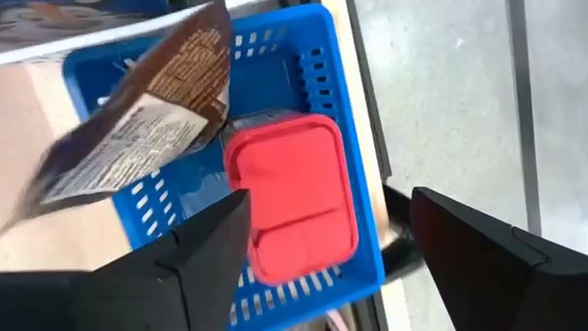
- the blue bin seen at column 286, row 69 forward offset from fingertips along the gripper's pointing direction: 0.105 metres
- the red-lidded container seen at column 284, row 153 side relative to gripper (left/right): Left
- left or right from the fingertips to the blue bin seen at column 286, row 69: Left
